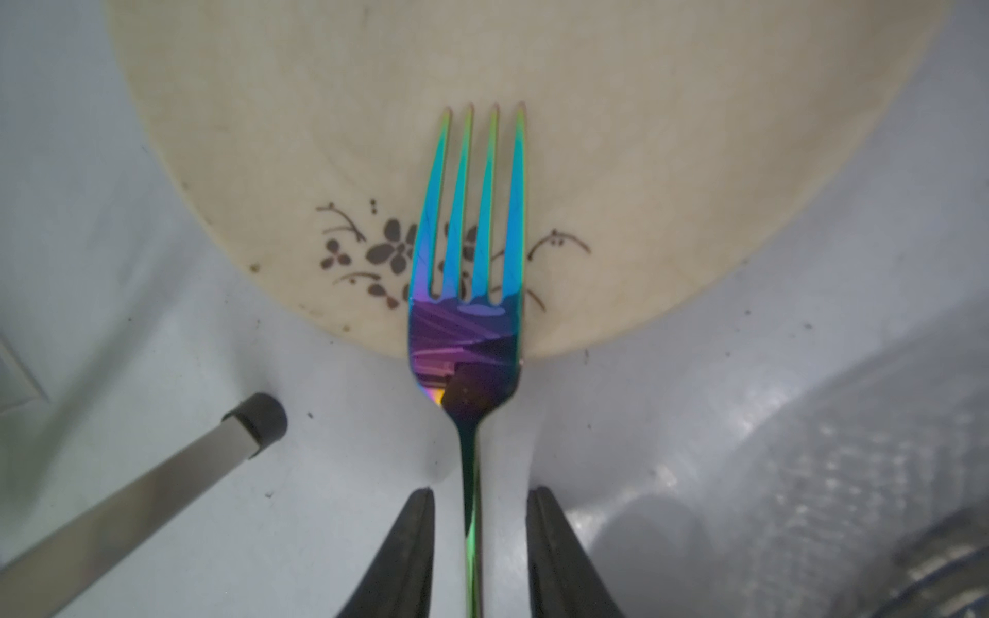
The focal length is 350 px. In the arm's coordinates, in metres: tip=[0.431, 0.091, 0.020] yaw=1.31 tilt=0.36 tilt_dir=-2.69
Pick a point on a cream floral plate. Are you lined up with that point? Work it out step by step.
Cream floral plate: at (642, 160)
Going straight down, the gripper lands at: (488, 501)
Gap right in the picture: about 0.034 m
Gap up in the picture: about 0.085 m
Picture right, in the arm's axes = (cos(yaw), sin(yaw)) = (cos(1.31), sin(1.31)) = (0.258, 0.966)
Picture up, in the arm's axes = (-sin(yaw), cos(yaw)) = (-0.966, 0.258)
Move = gap right * picture right + gap up * picture up = 0.034 * (0.258, 0.966) + 0.085 * (-0.966, 0.258) = (-0.073, 0.055) m
Target = tip + move = (0.431, 0.091) + (-0.073, 0.055) = (0.358, 0.146) m
Length of the move = sqrt((-0.073)^2 + 0.055^2) = 0.091 m
Lined up (within 0.02 m)? 0.091 >= 0.02, so no
